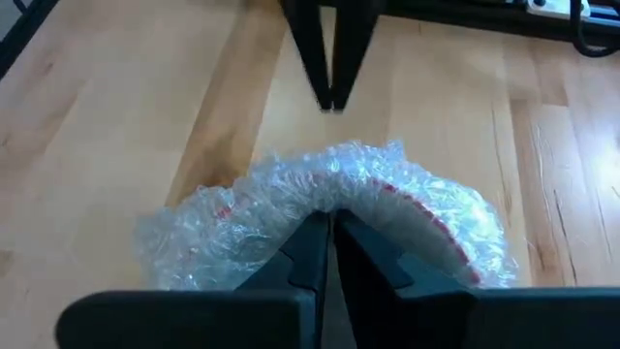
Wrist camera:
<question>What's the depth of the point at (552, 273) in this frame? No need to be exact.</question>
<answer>It's 0.18 m away.</answer>
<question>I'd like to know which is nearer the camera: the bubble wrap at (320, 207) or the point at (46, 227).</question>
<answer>I'd say the bubble wrap at (320, 207).</answer>
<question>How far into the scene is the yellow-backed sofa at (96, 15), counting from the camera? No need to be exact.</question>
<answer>This image doesn't seem to have a yellow-backed sofa in it.</answer>
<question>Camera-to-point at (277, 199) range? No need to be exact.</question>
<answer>About 0.11 m from the camera.</answer>
